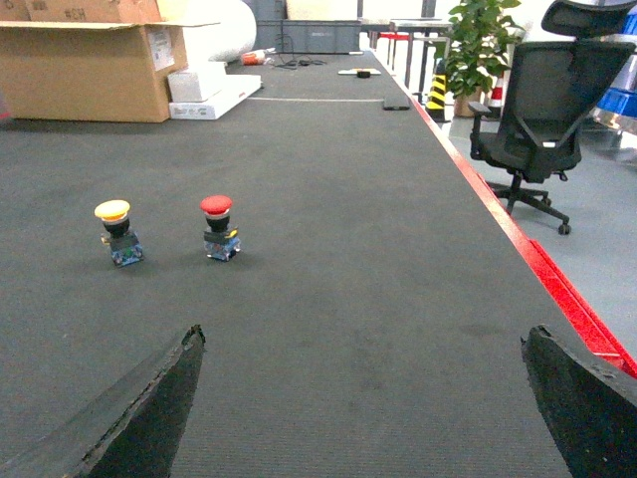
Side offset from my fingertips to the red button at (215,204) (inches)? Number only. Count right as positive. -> -5.9
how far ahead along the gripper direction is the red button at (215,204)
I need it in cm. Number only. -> 37.0
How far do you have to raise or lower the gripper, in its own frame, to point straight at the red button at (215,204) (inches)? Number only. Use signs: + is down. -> 5.1
